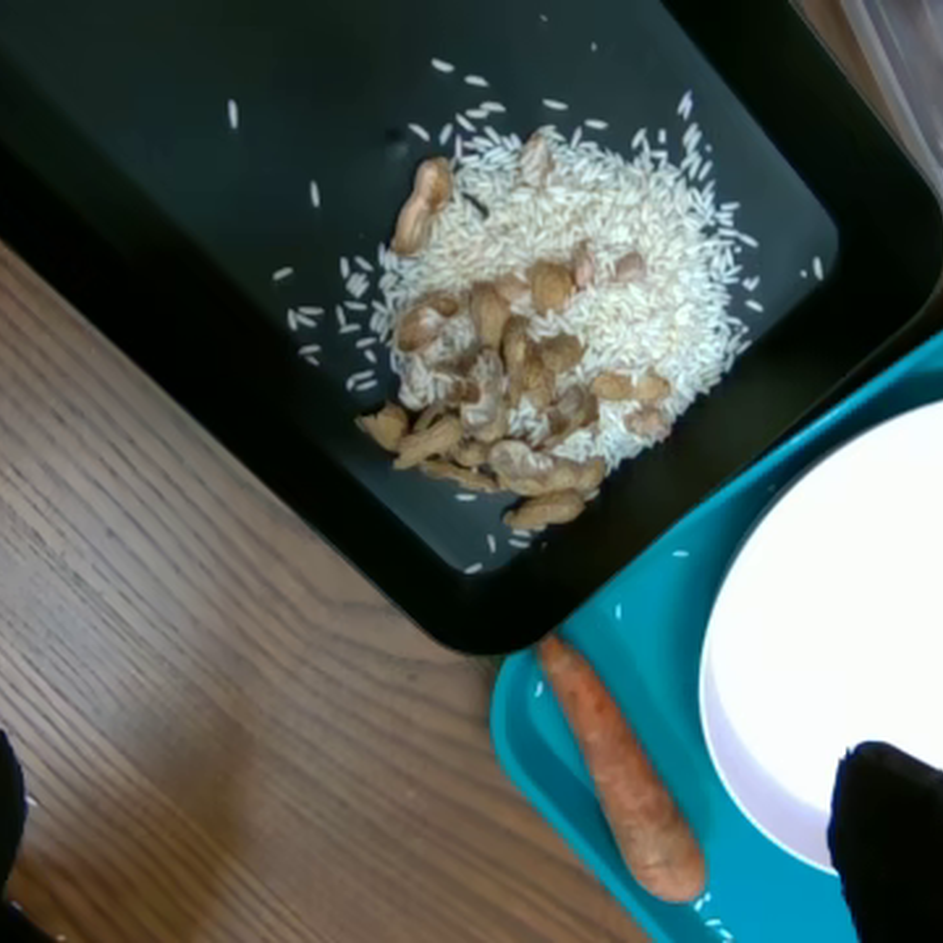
[request] Would rotating the camera to the right push the black tray at (51, 103) further from the centre of view?
[reply] yes
[request] Is less or more of the carrot at (650, 826) found on the photo's right half than on its left half?
[reply] more
